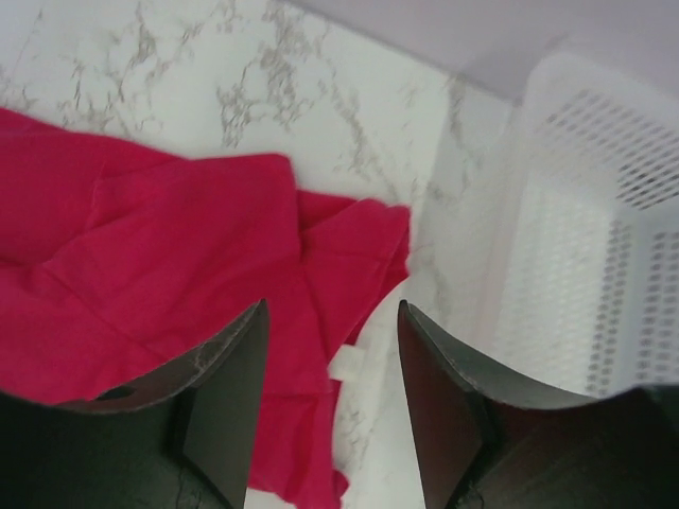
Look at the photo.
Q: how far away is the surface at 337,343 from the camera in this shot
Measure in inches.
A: Its depth is about 11.9 inches.
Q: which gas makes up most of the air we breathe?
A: nitrogen
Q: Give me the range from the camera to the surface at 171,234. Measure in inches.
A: Its depth is about 11.5 inches.
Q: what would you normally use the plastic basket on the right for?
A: it's normally used for holding or carrying things like laundry.
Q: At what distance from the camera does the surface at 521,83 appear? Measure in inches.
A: The surface at 521,83 sits about 14.4 inches away.
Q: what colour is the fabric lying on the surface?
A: bright pinkish red
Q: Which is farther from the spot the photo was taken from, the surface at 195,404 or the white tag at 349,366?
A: The white tag at 349,366 is further.
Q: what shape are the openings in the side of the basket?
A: small narrow slots
